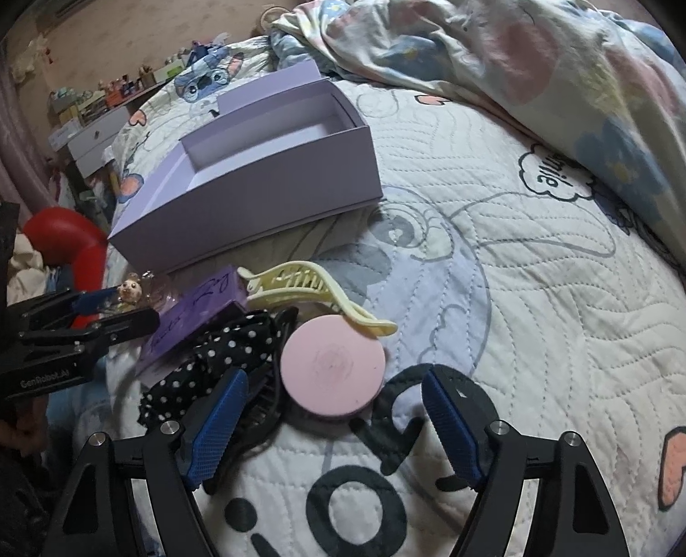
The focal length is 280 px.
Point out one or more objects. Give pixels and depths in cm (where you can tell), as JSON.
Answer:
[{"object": "round pink case", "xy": [332, 370], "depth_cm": 12.3}, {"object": "quilted bed", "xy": [545, 311], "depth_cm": 13.9}, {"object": "black polka-dot hair tie", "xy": [214, 365]}]

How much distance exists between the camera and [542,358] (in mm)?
122

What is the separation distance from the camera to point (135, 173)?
1.194 ft

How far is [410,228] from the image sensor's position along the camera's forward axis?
19.3 centimetres

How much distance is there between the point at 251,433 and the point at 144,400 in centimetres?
5.8

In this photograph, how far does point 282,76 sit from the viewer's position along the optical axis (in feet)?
1.497

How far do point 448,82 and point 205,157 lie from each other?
0.376m

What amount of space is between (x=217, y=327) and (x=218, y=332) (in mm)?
11

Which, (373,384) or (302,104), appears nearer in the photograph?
(373,384)

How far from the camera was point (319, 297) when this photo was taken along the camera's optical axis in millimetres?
156

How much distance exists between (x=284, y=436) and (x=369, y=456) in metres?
0.044

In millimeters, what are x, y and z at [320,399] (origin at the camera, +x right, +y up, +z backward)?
(-10, -54, -117)

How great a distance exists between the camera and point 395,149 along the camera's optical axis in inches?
9.84

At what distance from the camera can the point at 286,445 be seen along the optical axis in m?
0.119

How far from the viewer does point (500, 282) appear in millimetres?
157

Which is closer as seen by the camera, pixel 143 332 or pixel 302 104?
pixel 143 332

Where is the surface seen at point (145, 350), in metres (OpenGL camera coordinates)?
(-0.124, -0.044, -0.140)

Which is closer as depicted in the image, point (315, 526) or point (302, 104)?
point (315, 526)
